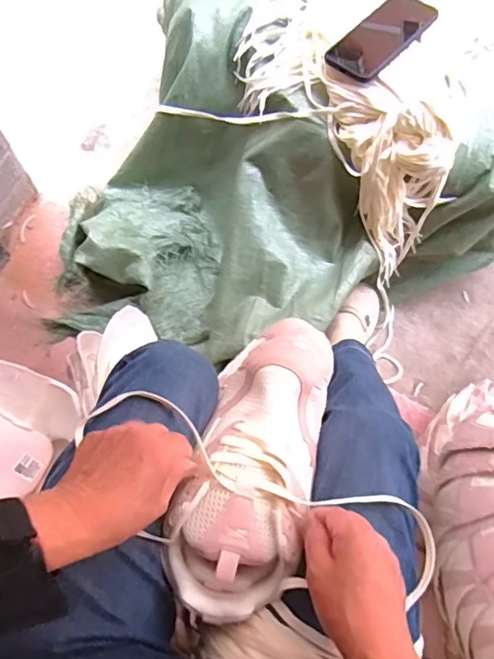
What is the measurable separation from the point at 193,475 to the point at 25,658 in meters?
0.17

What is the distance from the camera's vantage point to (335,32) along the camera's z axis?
777 millimetres

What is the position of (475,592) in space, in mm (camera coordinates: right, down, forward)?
(263, 303, 603)

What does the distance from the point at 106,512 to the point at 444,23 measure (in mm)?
823

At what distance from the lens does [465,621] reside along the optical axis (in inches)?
24.29

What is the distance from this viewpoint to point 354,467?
46.0 cm

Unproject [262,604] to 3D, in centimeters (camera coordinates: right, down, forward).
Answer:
(1.3, 22.8, 43.3)

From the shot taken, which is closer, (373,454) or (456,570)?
(373,454)

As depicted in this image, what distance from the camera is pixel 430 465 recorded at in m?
0.76

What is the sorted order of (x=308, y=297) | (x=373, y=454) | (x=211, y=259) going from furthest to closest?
(x=211, y=259) > (x=308, y=297) > (x=373, y=454)

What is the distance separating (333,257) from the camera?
2.842 ft

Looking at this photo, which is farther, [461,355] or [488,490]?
[461,355]

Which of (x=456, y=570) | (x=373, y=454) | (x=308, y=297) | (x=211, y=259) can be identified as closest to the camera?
(x=373, y=454)

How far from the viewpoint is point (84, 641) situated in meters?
0.39

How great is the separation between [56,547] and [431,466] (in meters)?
0.58

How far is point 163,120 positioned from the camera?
88.8 centimetres

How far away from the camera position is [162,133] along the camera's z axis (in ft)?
2.98

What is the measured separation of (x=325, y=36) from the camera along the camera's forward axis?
776mm

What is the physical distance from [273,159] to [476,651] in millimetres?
710

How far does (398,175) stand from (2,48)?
1.08 m

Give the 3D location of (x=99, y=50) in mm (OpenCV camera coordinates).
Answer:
(-415, -787, 1475)

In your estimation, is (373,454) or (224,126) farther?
(224,126)

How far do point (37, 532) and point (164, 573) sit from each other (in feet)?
0.54
